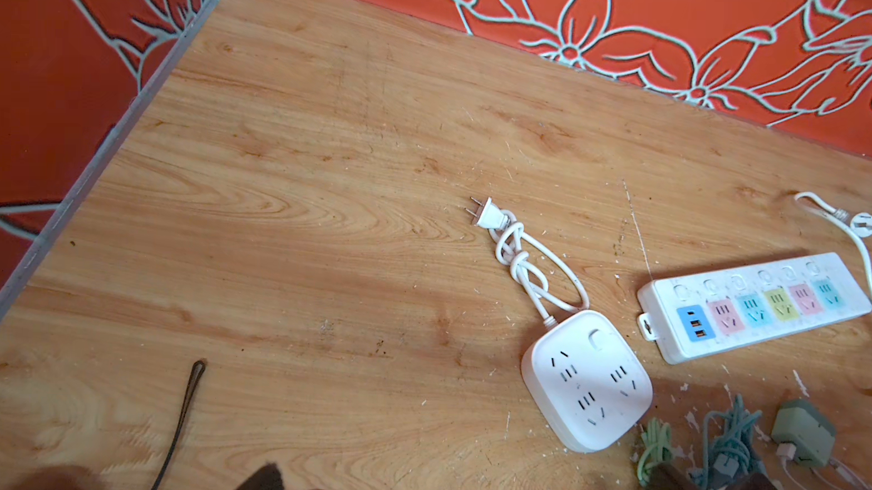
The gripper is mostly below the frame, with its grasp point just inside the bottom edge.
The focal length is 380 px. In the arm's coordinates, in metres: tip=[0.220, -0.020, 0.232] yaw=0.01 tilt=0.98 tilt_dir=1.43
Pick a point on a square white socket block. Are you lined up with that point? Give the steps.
Square white socket block: at (587, 379)
Where the gripper would land if it went straight down: (395, 489)
Error right in the image ≈ 0.158 m
Error up in the image ≈ 0.077 m
Image right, in the arm's axes = (cos(yaw), sin(yaw)) = (cos(0.01), sin(0.01)) = (1.000, 0.010)
Image up, in the arm's axes = (-sin(yaw), cos(yaw)) = (-0.010, 1.000)
Move = error right × image right + error up × image up = 0.158 × (1.000, 0.010) + 0.077 × (-0.010, 1.000) = (0.157, 0.079) m
Target = tip + move = (0.220, -0.020) + (0.157, 0.079) = (0.377, 0.059) m
Distance to move = √(0.157² + 0.079²) = 0.176 m
Lined up (within 0.02 m)? 0.176 ≥ 0.02, so no
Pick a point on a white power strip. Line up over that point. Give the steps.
White power strip: at (754, 306)
Where the gripper would land if it went straight down: (395, 489)
Error right in the image ≈ 0.374 m
Error up in the image ≈ 0.160 m
Image right, in the arm's axes = (cos(yaw), sin(yaw)) = (cos(0.01), sin(0.01)) = (1.000, 0.010)
Image up, in the arm's axes = (-sin(yaw), cos(yaw)) = (-0.010, 1.000)
Move = error right × image right + error up × image up = 0.374 × (1.000, 0.010) + 0.160 × (-0.010, 1.000) = (0.372, 0.164) m
Target = tip + move = (0.220, -0.020) + (0.372, 0.164) = (0.592, 0.144) m
Distance to move = √(0.372² + 0.164²) = 0.407 m
Lined up to begin with (within 0.02 m)? 0.407 ≥ 0.02, so no
